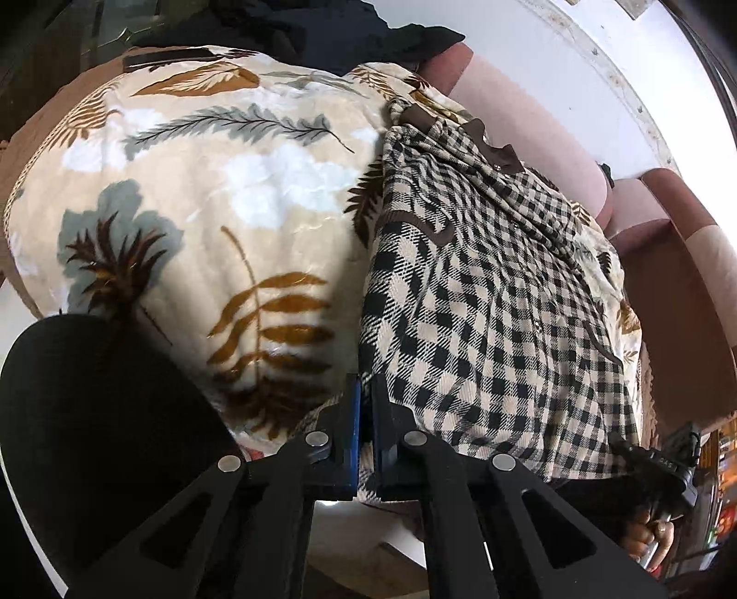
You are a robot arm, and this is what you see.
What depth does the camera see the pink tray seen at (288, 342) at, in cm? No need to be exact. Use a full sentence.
No pink tray in view, so I can't say.
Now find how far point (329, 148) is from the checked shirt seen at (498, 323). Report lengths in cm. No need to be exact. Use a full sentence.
The direct distance between the checked shirt seen at (498, 323) and point (329, 148) works out to 22cm.
